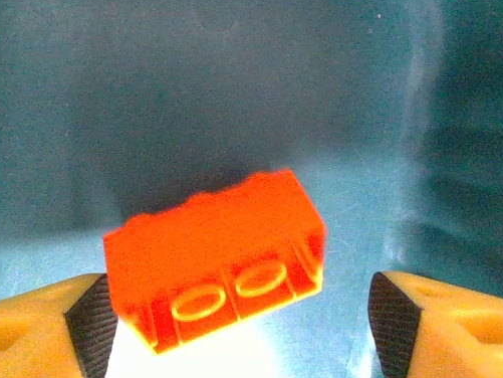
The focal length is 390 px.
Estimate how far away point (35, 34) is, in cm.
9.7
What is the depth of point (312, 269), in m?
0.088
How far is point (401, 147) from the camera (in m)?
0.122
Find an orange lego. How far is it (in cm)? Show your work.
Pixel: (212, 257)
Endpoints: (110, 300), (320, 218)
Size in the image = √((320 - 110)² + (300 - 218)²) = 225 px
True size ≈ 4.9 cm
Distance = focal length × true size / size in the image = 390 × 4.9 / 225 = 8.5 cm
